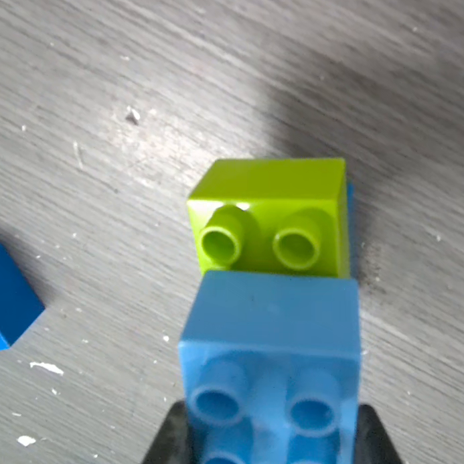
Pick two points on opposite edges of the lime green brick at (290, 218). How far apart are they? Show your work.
Real size ≈ 3.1 cm
Opposite edges: (190, 220), (346, 218)
Size in pixels = √((346 - 190)² + (220 - 218)²) = 156 px
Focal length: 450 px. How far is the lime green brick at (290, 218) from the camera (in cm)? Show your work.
Distance from the camera = focal length × real size / size in pixels = 450 × 3.1 / 156 = 8.9 cm
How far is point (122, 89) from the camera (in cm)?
13.0
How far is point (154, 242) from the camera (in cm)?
15.1
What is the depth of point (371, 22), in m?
0.11
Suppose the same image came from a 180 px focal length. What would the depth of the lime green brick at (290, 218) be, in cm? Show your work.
Distance from the camera = focal length × real size / size in pixels = 180 × 3.1 / 156 = 3.6 cm
